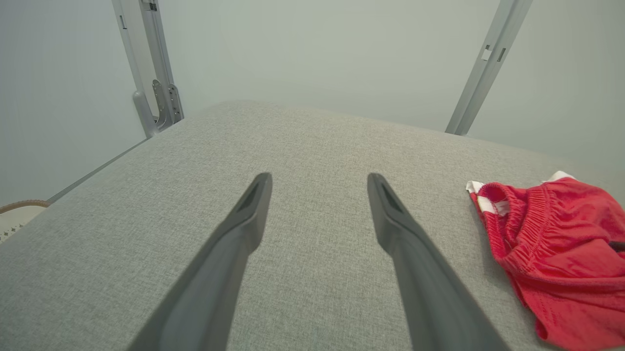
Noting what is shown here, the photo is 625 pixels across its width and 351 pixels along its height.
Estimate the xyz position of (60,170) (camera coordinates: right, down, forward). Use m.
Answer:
(-0.567, 0.005, 0.508)

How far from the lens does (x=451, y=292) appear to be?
61 millimetres

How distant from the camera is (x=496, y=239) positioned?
0.210m

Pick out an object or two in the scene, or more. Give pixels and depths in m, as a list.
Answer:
- garment (562,243): 0.191 m

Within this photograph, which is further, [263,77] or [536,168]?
[263,77]

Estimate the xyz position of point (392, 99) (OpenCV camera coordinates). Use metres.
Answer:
(0.232, -0.202, 0.698)

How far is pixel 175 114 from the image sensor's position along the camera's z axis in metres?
0.820

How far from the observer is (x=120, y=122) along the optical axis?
0.632 m

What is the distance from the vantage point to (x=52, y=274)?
0.167 m

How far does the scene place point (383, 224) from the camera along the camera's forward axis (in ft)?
0.291

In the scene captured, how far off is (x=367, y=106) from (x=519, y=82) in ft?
1.282

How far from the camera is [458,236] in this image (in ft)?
0.732

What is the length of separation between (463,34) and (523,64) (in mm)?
171

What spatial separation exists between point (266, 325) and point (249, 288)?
0.028 metres

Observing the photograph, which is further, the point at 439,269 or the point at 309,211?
the point at 309,211

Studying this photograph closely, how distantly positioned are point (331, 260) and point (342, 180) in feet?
0.332

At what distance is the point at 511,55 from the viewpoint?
1.862 feet
